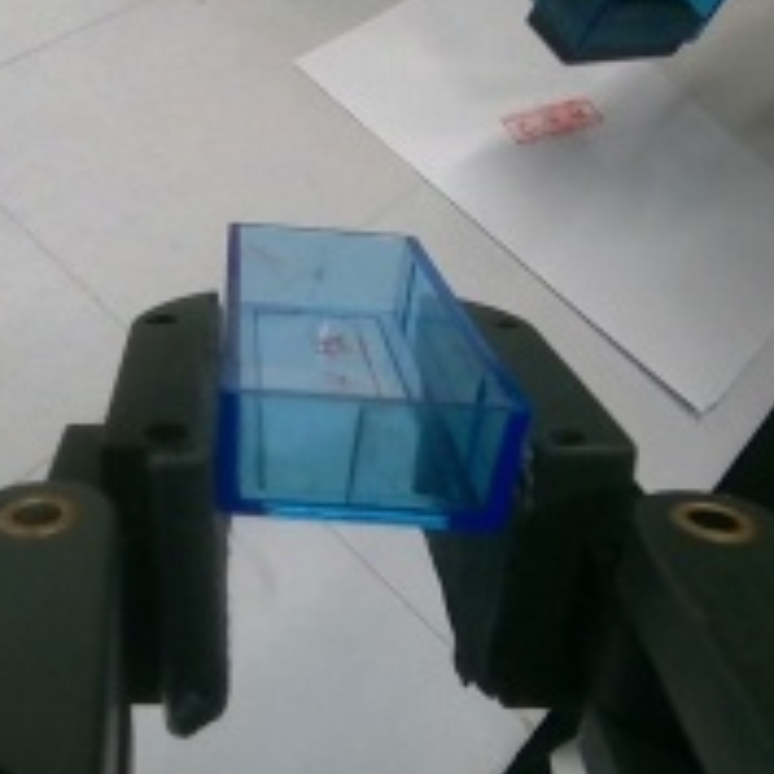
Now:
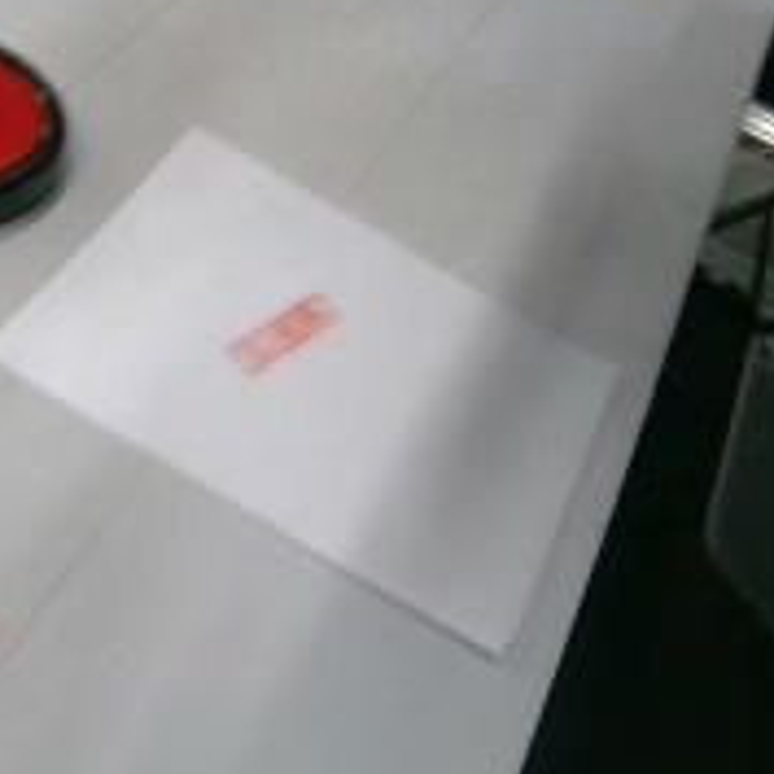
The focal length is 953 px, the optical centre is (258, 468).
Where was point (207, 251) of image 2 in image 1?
[496, 39]
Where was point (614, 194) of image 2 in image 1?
out of view
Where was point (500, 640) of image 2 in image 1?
[704, 401]
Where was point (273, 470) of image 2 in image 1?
[526, 217]
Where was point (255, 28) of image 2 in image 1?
out of view
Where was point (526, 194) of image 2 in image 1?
out of view
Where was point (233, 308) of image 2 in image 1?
[512, 88]
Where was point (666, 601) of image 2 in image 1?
out of view
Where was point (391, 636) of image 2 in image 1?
[607, 370]
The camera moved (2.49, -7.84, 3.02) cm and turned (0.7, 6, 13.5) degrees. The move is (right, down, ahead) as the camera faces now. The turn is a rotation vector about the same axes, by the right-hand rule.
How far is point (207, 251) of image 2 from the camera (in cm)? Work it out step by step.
In image 1: (496, 39)
Lens distortion: small
Without the rotation = (496, 39) rotated by (-0.7, -6, -13.5) degrees = (290, 28)
Disparity in y = 28 - 251 = -223 px
Pixels from centre = 28 - 468 = -440 px
Depth = (focal length · move down - pixels from centre · move ahead) / disparity = (953 · (-7.84) - (-440) · 3.02) / (-223) = (-7471.52 - (-1328.8)) / (-223) = -6142.72 / (-223) = 27.5 cm
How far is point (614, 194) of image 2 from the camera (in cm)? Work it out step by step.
In image 1: out of view, so can't triangulate
Depth ≈ 32.6 cm
